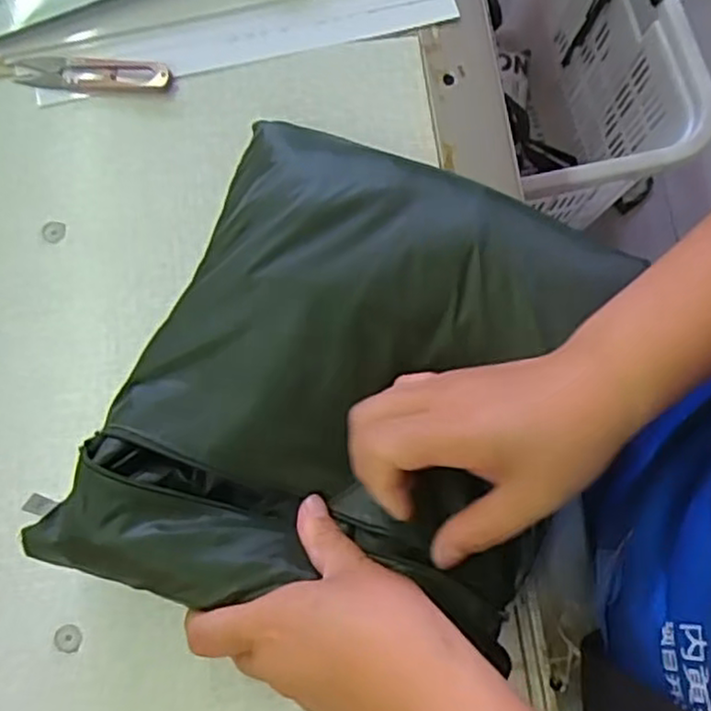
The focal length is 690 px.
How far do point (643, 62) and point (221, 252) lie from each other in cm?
99.1

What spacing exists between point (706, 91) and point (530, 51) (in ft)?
1.669

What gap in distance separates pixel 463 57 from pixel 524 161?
37.98 inches

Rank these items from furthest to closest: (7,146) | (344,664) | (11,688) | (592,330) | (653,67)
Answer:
(653,67), (7,146), (11,688), (592,330), (344,664)

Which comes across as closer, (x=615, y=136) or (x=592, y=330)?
(x=592, y=330)

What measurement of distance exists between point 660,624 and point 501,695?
83mm

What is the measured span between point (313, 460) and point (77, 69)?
302mm

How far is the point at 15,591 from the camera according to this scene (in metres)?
0.383

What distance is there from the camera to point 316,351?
1.173 feet

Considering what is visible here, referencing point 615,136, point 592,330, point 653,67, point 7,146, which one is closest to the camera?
point 592,330

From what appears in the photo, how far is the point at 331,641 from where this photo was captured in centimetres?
29.0

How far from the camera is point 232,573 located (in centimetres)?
32.3

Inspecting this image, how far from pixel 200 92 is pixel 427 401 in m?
0.271

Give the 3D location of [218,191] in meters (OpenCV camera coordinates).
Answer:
(-0.087, -0.104, 0.438)

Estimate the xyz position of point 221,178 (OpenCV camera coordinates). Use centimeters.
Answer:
(-8.5, -11.2, 43.9)

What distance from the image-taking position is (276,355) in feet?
1.154

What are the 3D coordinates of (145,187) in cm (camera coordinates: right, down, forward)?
(-13.3, -10.6, 43.8)

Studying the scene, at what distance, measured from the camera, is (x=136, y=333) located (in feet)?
1.362

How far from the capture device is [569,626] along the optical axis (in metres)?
0.378

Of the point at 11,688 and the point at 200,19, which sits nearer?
the point at 11,688

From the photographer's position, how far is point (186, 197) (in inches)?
17.20

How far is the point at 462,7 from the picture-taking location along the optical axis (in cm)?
47.4

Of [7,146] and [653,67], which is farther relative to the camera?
[653,67]
